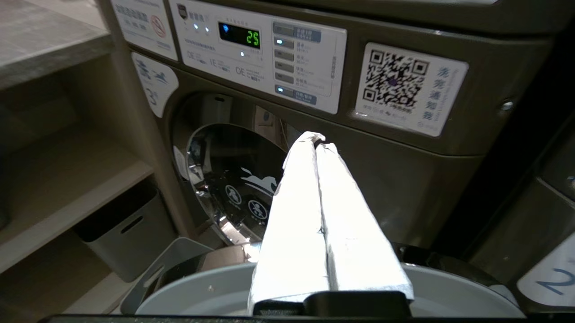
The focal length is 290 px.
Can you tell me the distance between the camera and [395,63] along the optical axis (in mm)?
295

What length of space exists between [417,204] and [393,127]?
116 millimetres

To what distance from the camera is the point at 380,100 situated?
32.2 cm

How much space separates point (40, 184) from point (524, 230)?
119.9 cm

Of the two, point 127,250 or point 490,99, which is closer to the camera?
point 490,99

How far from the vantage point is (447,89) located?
0.284 metres

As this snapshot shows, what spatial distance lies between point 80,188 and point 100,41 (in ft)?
1.549

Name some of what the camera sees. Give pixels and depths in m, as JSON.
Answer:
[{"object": "grey bin", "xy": [126, 233], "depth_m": 0.935}]

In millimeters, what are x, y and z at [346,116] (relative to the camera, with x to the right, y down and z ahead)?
(71, -59, 357)

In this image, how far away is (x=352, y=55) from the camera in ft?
1.027

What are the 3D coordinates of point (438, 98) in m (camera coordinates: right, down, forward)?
(0.151, -0.067, 0.292)

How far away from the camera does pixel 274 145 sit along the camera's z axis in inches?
18.26

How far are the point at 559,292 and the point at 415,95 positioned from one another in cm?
27.7

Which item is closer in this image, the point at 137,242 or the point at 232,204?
the point at 232,204

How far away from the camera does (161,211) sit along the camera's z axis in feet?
3.288

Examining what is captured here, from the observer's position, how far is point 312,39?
0.328 metres

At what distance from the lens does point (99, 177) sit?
0.909 m

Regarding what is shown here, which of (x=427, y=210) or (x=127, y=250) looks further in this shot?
(x=127, y=250)
